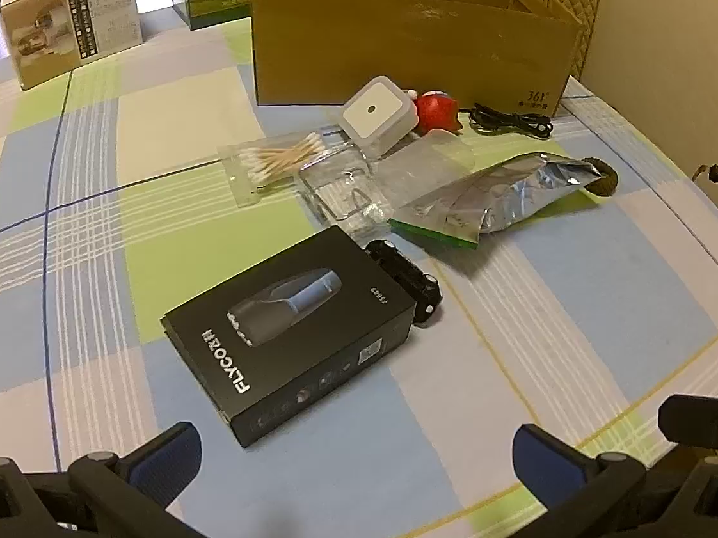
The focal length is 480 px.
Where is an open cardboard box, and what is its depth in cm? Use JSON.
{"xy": [409, 50], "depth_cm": 41.5}
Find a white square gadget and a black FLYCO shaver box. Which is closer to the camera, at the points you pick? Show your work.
White square gadget: pixel (374, 113), depth ≈ 40.6 cm
Black FLYCO shaver box: pixel (288, 336), depth ≈ 25.8 cm
Compare the depths: 25.8 < 40.6
Answer: black FLYCO shaver box
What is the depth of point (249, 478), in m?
0.26
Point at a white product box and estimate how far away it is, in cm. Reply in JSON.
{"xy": [72, 27], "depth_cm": 45.3}
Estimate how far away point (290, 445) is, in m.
0.27
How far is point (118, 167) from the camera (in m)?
0.40
